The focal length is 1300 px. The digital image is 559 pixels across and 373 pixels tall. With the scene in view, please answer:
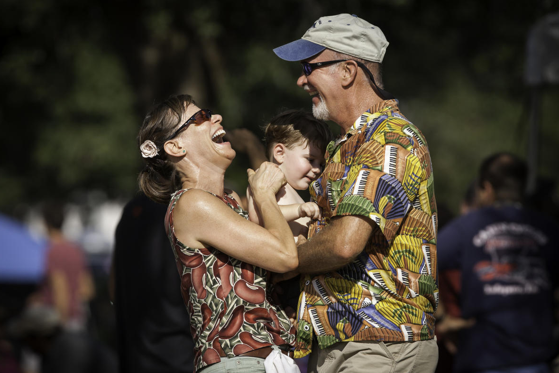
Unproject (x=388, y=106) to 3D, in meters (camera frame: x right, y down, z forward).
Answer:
(0.47, -0.34, 5.54)

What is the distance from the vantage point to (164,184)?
589 centimetres

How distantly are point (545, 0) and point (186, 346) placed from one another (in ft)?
16.7

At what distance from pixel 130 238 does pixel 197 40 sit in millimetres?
9837

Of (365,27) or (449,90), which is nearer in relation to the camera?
(365,27)

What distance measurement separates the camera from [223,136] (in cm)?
623

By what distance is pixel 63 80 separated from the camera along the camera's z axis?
2151 cm

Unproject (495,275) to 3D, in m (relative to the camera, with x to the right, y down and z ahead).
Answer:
(1.43, 0.59, 8.63)

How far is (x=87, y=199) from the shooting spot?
152ft

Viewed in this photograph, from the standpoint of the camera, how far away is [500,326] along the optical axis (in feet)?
28.0

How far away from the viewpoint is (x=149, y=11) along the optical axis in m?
16.0

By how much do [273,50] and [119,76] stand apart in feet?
65.4

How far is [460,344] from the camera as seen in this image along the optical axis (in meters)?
8.85

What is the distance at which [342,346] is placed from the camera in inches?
205

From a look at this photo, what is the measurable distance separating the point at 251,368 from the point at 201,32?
9792mm

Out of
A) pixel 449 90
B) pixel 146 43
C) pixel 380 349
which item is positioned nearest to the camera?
pixel 380 349

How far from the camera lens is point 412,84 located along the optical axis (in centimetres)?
2841

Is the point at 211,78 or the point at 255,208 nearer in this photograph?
the point at 255,208

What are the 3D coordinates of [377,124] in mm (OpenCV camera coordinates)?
(395, -250, 5242)

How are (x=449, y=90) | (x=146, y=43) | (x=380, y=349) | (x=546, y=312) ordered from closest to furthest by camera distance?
1. (x=380, y=349)
2. (x=546, y=312)
3. (x=146, y=43)
4. (x=449, y=90)

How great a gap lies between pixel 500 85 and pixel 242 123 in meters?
11.9

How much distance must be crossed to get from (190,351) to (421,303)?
2825mm

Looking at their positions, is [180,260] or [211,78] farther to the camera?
[211,78]
